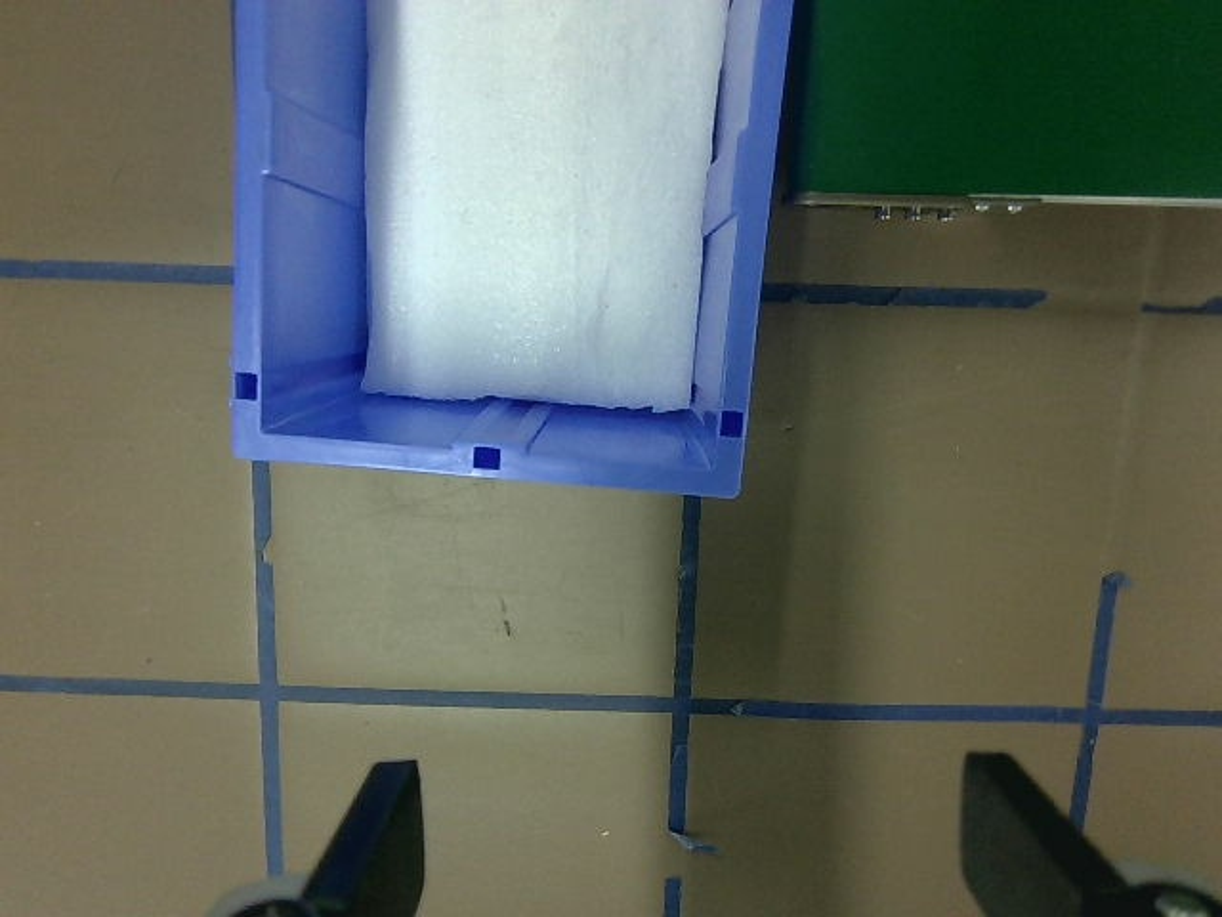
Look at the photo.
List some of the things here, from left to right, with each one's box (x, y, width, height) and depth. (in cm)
blue plastic bin: [231, 0, 561, 497]; 37.9 cm
white foam sheet: [365, 0, 361, 411]; 43.2 cm
green board: [790, 0, 432, 203]; 38.7 cm

